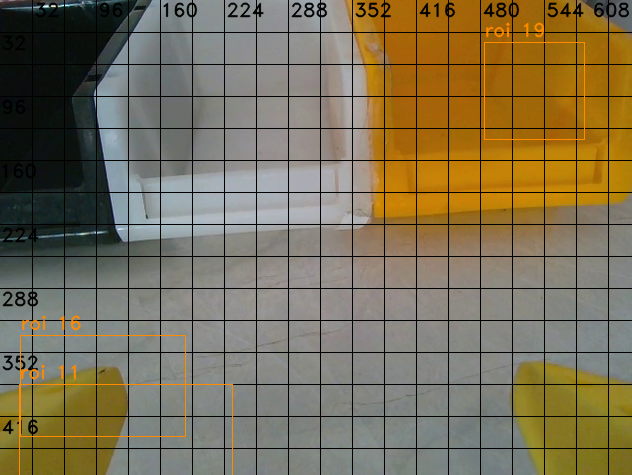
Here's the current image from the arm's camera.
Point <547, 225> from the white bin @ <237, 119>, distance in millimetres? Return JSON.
{"estimate_mm": 219}
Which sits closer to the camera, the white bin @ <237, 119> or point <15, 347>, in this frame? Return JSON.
{"estimate": "point <15, 347>"}
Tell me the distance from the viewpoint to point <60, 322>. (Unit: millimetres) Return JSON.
{"estimate_mm": 188}
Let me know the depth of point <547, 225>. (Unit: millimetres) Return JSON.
{"estimate_mm": 207}
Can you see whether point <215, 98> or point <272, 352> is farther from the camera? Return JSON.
{"estimate": "point <215, 98>"}
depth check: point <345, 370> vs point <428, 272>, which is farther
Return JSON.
{"estimate": "point <428, 272>"}
